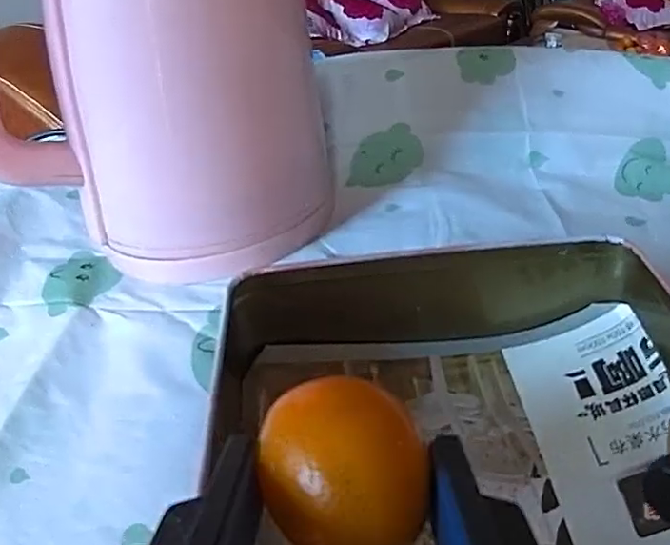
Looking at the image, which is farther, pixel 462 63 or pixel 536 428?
pixel 462 63

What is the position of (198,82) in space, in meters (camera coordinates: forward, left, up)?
(0.246, 0.061, 0.085)

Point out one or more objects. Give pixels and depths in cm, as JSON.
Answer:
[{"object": "pink kettle", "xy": [180, 46], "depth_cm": 23.7}, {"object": "open metal tin", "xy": [437, 270], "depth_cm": 20.5}]

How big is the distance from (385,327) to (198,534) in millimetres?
144

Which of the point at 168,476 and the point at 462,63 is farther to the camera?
the point at 462,63

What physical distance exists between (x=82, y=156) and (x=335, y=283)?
15.2 cm

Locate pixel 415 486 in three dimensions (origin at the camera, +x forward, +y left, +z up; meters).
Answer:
(0.099, -0.014, -0.038)

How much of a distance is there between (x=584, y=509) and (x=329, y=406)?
0.103 metres

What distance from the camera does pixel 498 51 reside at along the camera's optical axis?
1.308ft

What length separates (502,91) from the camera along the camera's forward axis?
380mm

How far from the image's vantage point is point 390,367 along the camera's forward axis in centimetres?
21.6

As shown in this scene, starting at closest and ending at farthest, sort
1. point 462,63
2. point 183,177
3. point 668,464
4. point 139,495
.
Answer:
point 668,464 < point 139,495 < point 183,177 < point 462,63

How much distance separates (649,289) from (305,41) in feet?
0.668

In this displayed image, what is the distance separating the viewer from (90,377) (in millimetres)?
226

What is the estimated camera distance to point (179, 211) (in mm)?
271

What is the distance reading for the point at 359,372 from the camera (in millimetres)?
214

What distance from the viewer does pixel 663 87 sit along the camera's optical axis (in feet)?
1.210

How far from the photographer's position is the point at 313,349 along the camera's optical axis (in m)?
0.220
